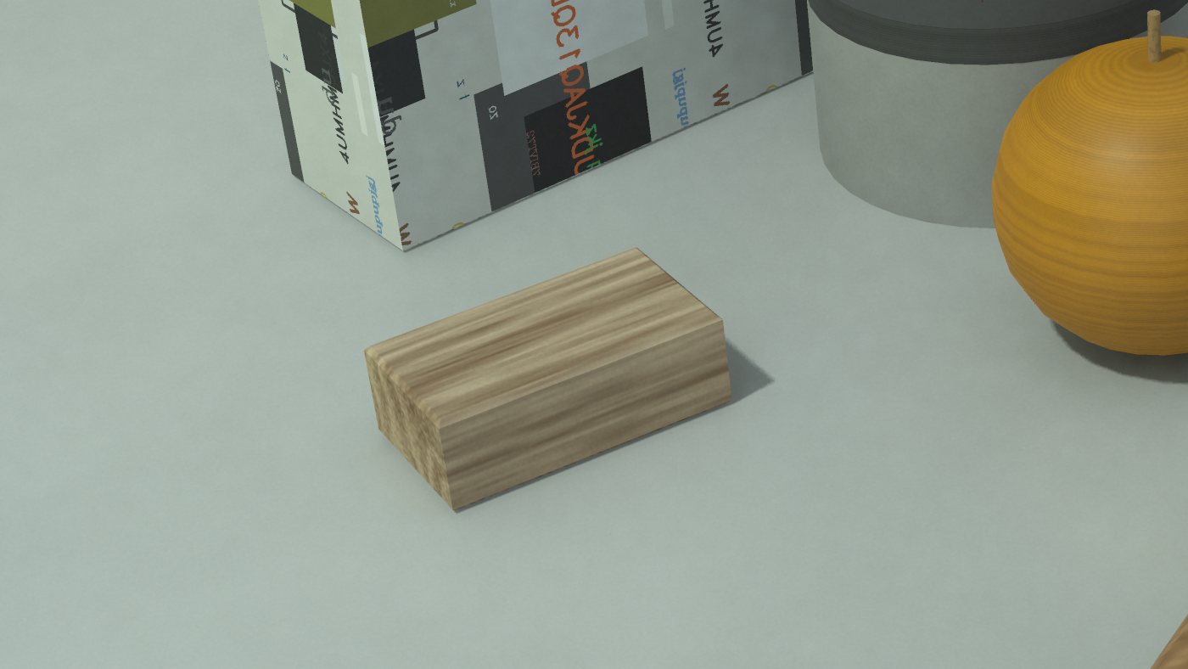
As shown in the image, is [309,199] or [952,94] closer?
[952,94]

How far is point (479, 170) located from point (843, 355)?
0.347 feet

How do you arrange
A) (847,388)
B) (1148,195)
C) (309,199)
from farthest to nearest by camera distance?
(309,199), (847,388), (1148,195)

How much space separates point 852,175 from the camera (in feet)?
2.231

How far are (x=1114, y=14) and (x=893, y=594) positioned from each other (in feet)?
0.497

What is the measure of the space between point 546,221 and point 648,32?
51mm

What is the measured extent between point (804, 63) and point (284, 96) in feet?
0.411

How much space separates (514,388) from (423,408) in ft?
0.059

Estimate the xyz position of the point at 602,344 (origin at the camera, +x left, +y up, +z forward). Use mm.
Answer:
(-2, -2, 601)

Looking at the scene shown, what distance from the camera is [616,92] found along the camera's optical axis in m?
0.701

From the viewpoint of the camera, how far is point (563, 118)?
695mm

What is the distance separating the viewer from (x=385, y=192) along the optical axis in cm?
67.9

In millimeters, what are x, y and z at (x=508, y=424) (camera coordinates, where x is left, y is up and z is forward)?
(17, -17, 592)

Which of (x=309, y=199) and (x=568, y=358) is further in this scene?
(x=309, y=199)

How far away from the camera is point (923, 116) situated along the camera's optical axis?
0.655m

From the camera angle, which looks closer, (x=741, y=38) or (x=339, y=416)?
(x=339, y=416)

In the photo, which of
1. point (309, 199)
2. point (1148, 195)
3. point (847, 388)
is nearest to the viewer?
point (1148, 195)

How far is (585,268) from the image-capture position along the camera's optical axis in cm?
62.7

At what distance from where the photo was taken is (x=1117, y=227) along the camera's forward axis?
1.899ft

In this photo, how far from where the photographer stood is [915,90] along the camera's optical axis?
65.2cm

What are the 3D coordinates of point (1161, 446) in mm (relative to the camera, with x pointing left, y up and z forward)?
(-109, -22, 587)

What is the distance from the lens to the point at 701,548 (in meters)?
0.576

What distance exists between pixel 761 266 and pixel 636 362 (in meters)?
0.070
